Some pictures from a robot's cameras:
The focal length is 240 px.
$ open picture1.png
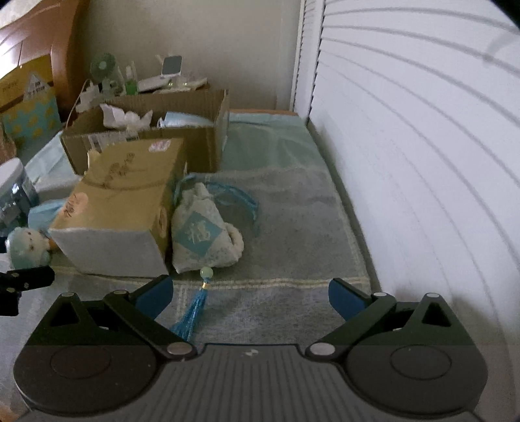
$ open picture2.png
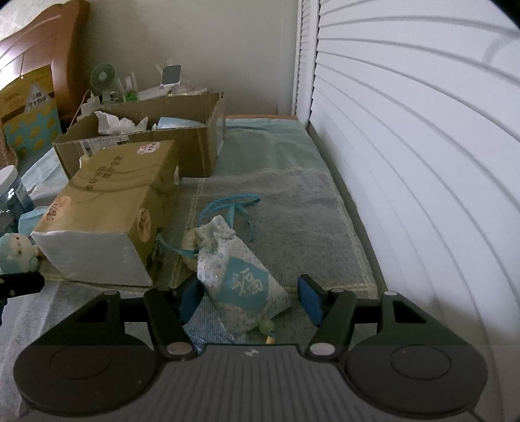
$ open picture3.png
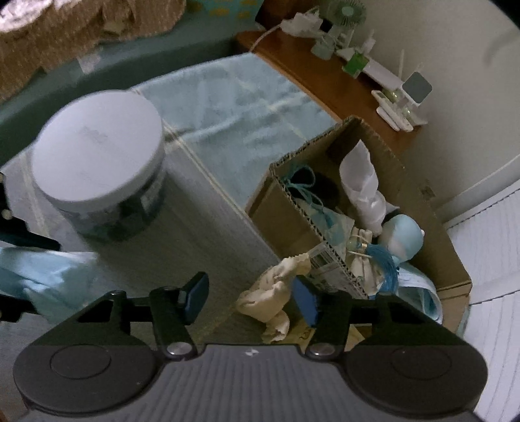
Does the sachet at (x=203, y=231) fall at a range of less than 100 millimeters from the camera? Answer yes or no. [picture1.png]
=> No.
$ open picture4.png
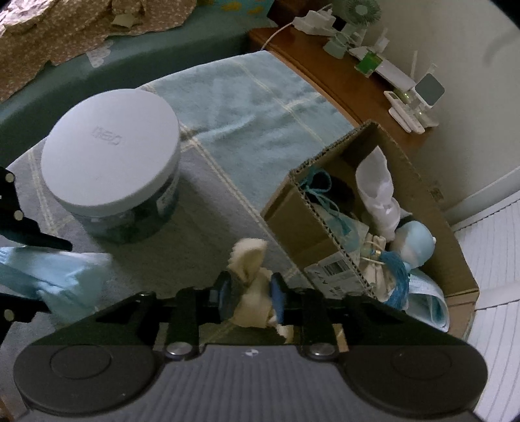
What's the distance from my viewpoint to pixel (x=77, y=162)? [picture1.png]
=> 264 millimeters.
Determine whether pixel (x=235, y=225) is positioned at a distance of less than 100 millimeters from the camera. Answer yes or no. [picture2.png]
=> No.
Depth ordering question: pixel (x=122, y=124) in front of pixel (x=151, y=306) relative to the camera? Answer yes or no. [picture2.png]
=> No.
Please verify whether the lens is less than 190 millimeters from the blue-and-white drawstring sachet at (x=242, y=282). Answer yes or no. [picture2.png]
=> Yes.
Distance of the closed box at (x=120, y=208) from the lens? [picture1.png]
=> 154 millimeters.
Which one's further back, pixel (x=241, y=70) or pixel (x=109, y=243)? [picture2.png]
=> Pixel (x=241, y=70).
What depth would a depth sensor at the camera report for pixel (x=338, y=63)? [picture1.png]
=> 280 millimeters.
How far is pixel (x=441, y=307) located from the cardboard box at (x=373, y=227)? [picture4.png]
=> 115 millimeters.
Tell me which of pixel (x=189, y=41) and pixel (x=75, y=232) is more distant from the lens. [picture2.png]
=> Pixel (x=189, y=41).
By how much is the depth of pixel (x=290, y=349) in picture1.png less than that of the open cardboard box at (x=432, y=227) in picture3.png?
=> 142 millimeters.
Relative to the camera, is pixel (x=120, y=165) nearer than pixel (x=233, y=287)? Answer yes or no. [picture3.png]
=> Yes.
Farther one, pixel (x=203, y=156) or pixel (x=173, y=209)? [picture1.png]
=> Pixel (x=203, y=156).
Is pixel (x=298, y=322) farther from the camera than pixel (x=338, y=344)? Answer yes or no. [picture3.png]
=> Yes.
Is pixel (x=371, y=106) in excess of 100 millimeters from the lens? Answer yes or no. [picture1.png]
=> Yes.
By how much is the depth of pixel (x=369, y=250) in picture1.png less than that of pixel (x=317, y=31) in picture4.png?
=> 286 millimeters.
